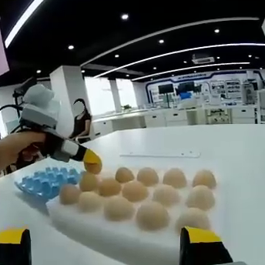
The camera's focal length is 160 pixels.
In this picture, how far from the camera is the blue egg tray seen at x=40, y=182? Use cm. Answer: 35.7 centimeters
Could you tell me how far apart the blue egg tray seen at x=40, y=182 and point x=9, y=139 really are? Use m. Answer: 0.189 meters
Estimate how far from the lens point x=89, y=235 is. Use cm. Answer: 19.0 centimeters
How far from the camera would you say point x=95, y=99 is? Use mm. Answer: 5422 millimeters
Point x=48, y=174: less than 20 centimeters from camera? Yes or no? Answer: no
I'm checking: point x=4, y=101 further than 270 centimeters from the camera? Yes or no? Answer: yes
